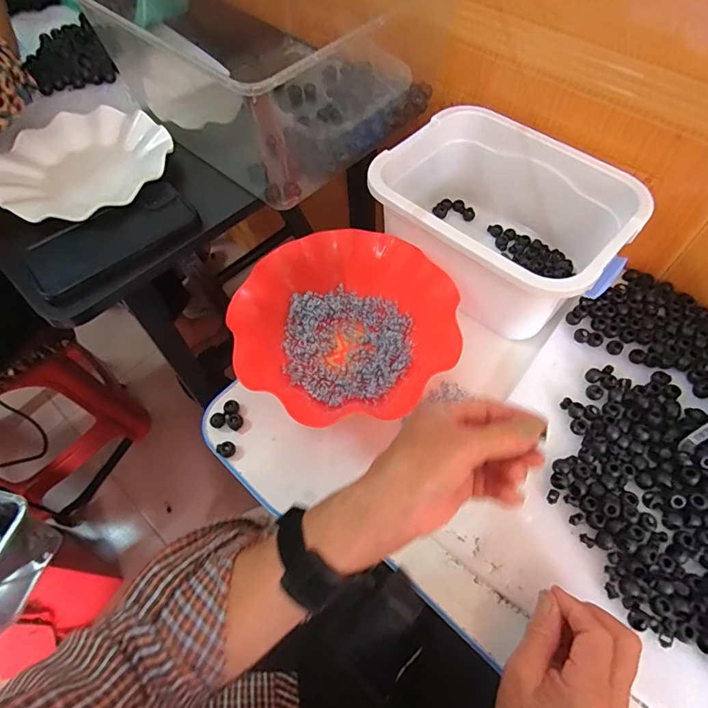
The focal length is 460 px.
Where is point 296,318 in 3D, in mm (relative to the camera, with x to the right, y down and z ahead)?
(-65, -40, 512)

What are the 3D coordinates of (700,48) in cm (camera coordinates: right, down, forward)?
(28.9, -25.5, 38.0)

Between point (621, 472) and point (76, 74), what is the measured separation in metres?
0.790

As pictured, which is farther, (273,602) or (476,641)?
(476,641)

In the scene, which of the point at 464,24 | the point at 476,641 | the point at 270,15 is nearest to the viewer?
the point at 476,641

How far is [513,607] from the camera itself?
1.239 feet

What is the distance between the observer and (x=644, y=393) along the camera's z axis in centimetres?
45.2

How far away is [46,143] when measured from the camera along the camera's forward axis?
0.536 metres

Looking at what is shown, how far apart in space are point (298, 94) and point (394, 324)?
332mm

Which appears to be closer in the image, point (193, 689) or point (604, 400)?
point (193, 689)

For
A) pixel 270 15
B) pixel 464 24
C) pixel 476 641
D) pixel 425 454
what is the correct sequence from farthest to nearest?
pixel 270 15 > pixel 464 24 > pixel 476 641 > pixel 425 454

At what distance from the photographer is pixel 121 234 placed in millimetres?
458

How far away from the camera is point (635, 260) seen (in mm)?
544

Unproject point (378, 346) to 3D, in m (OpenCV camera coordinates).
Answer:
(0.027, -0.009, 0.497)

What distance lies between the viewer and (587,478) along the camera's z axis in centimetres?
41.1

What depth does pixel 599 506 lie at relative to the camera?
39.5 cm

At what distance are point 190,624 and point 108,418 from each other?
87.8cm

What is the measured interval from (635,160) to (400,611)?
0.482 meters

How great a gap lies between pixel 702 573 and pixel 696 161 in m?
0.371

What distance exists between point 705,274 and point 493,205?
0.248 meters

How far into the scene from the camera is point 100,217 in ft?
1.525

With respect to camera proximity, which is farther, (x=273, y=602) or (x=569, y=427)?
(x=569, y=427)

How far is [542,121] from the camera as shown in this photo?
508mm
